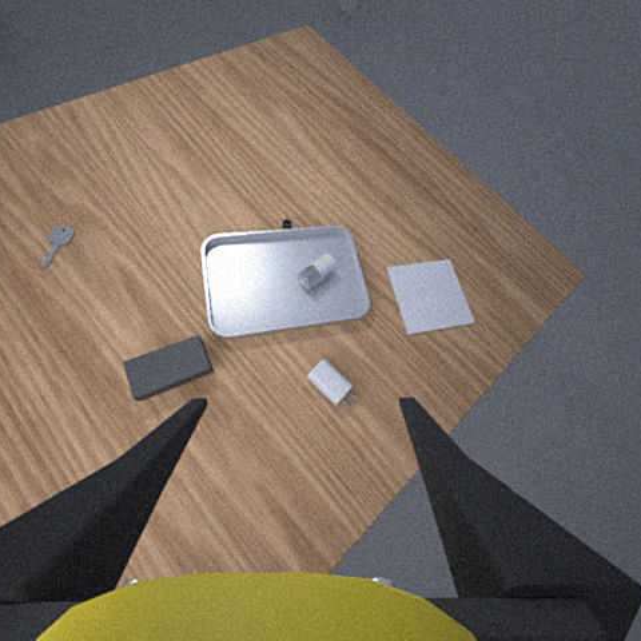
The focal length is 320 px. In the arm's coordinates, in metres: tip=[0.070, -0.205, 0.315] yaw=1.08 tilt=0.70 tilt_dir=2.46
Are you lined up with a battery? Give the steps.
Battery: at (317, 271)
Where the gripper would land if lowered straight down: (284, 428)
Offset right in the picture ≈ 0.033 m
Offset up in the picture ≈ 0.191 m
Picture right, in the arm's axes = (cos(yaw), sin(yaw)) = (cos(1.08), sin(1.08)) = (0.471, 0.882)
Picture up, in the arm's axes = (-sin(yaw), cos(yaw)) = (-0.882, 0.471)
Move = offset right · picture right + offset up · picture up = 0.033 · (0.471, 0.882) + 0.191 · (-0.882, 0.471) = (-0.153, 0.119) m
Target = tip + move = (0.070, -0.205) + (-0.153, 0.119) = (-0.083, -0.086) m
Distance to move = √((-0.153)² + 0.119²) = 0.194 m
Lined up (within 0.02 m)? 0.194 ≥ 0.02, so no
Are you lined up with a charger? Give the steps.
Charger: at (330, 382)
Where the gripper would land if lowered straight down: (284, 428)
Offset right in the picture ≈ 0.051 m
Offset up in the picture ≈ 0.051 m
Picture right, in the arm's axes = (cos(yaw), sin(yaw)) = (cos(1.08), sin(1.08)) = (0.471, 0.882)
Picture up, in the arm's axes = (-sin(yaw), cos(yaw)) = (-0.882, 0.471)
Move = offset right · picture right + offset up · picture up = 0.051 · (0.471, 0.882) + 0.051 · (-0.882, 0.471) = (-0.021, 0.069) m
Target = tip + move = (0.070, -0.205) + (-0.021, 0.069) = (0.049, -0.136) m
Distance to move = √((-0.021)² + 0.069²) = 0.072 m
Lined up (within 0.02 m)? 0.072 ≥ 0.02, so no
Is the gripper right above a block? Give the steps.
Block: at (167, 367)
Where the gripper would land if lowered straight down: (284, 428)
Offset right in the picture ≈ -0.128 m
Offset up in the picture ≈ 0.062 m
Picture right, in the arm's axes = (cos(yaw), sin(yaw)) = (cos(1.08), sin(1.08)) = (0.471, 0.882)
Picture up, in the arm's axes = (-sin(yaw), cos(yaw)) = (-0.882, 0.471)
Move = offset right · picture right + offset up · picture up = -0.128 · (0.471, 0.882) + 0.062 · (-0.882, 0.471) = (-0.115, -0.084) m
Target = tip + move = (0.070, -0.205) + (-0.115, -0.084) = (-0.045, -0.289) m
Distance to move = √((-0.115)² + (-0.084)²) = 0.142 m
Lined up (within 0.02 m)? 0.142 ≥ 0.02, so no
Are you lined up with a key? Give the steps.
Key: at (58, 241)
Where the gripper would land if lowered straight down: (284, 428)
Offset right in the picture ≈ -0.288 m
Offset up in the picture ≈ 0.220 m
Picture right, in the arm's axes = (cos(yaw), sin(yaw)) = (cos(1.08), sin(1.08)) = (0.471, 0.882)
Picture up, in the arm's axes = (-sin(yaw), cos(yaw)) = (-0.882, 0.471)
Move = offset right · picture right + offset up · picture up = -0.288 · (0.471, 0.882) + 0.220 · (-0.882, 0.471) = (-0.330, -0.150) m
Target = tip + move = (0.070, -0.205) + (-0.330, -0.150) = (-0.260, -0.355) m
Distance to move = √((-0.330)² + (-0.150)²) = 0.362 m
Lined up (within 0.02 m)? 0.362 ≥ 0.02, so no
